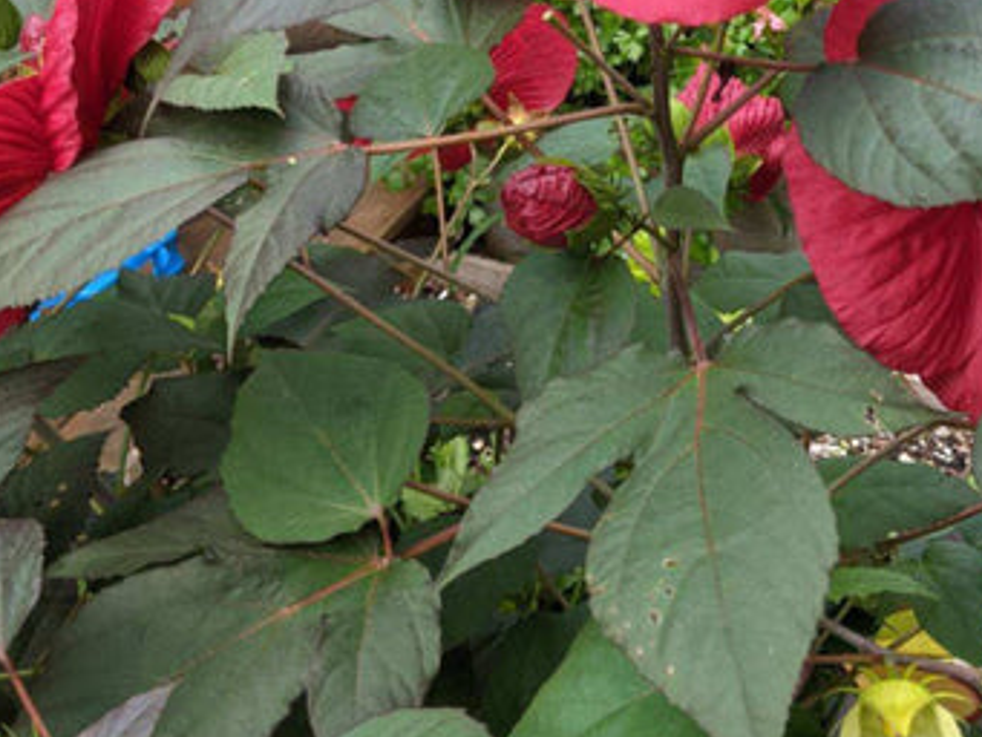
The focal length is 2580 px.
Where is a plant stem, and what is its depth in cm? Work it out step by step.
Location: (675, 237)
Edge pixels: (655, 24), (686, 358)
Span in pixels = √((686 − 655)² + (358 − 24)²) = 335 px
True span ≈ 12.0 cm
Distance from the camera = focal length × true span / span in pixels = 2580 × 12.0 / 335 = 92.4 cm
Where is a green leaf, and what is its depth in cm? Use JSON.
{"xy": [974, 110], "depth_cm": 77.7}
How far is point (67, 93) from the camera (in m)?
0.861
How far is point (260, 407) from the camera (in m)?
0.898
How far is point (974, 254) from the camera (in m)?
0.865
